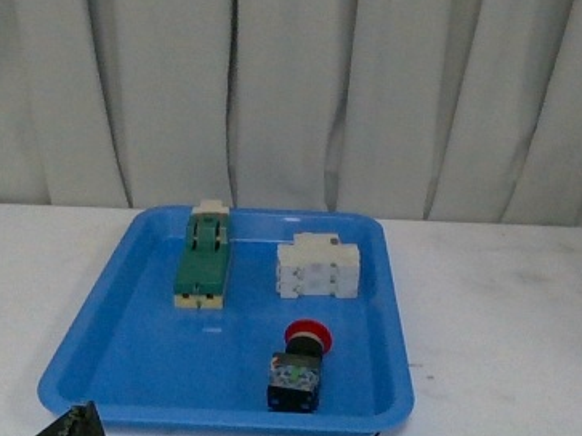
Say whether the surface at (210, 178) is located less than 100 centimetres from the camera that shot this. Yes
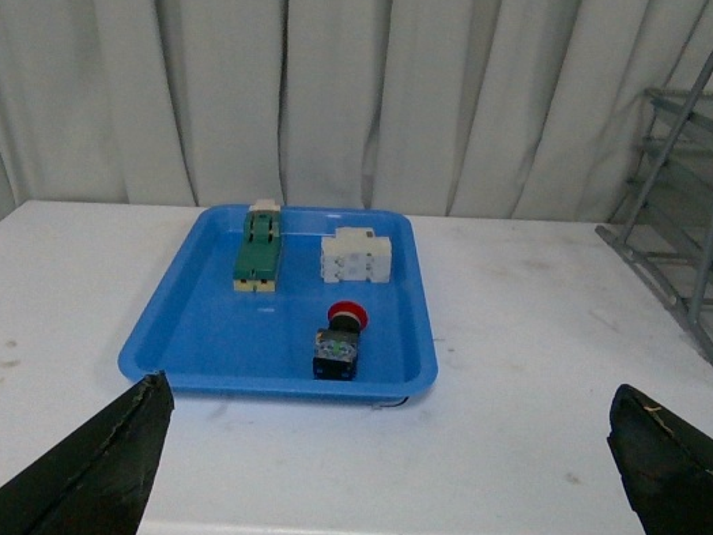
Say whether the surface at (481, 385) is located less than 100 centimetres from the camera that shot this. Yes
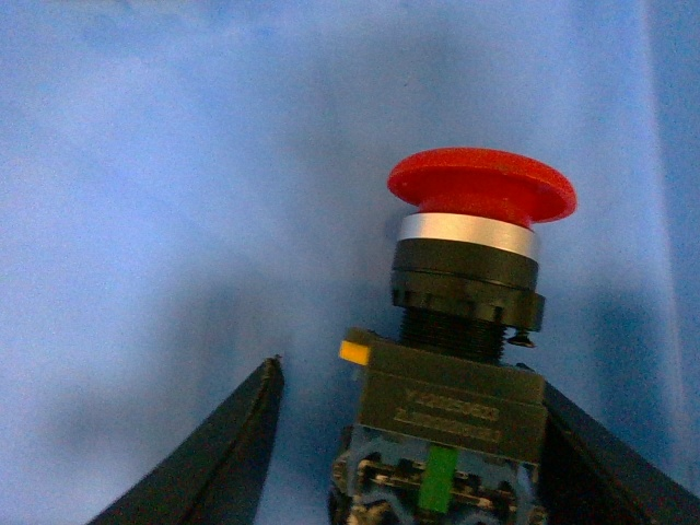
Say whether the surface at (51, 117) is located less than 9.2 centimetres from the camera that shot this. No
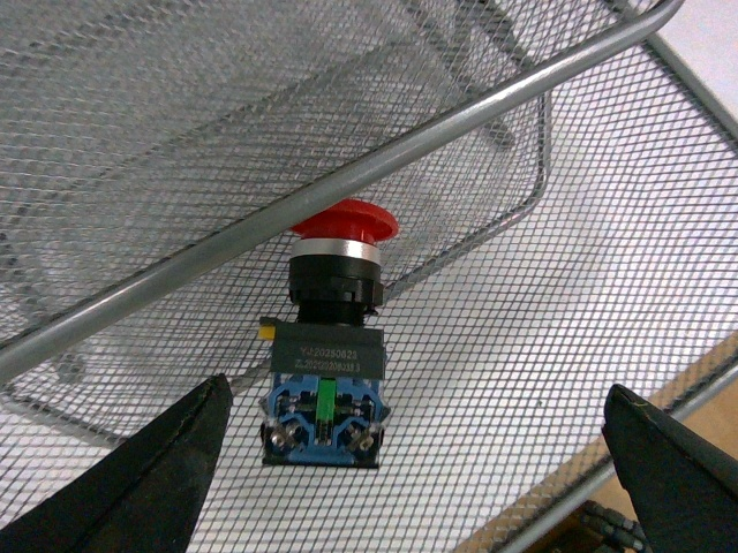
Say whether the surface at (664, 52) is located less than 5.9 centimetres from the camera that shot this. No
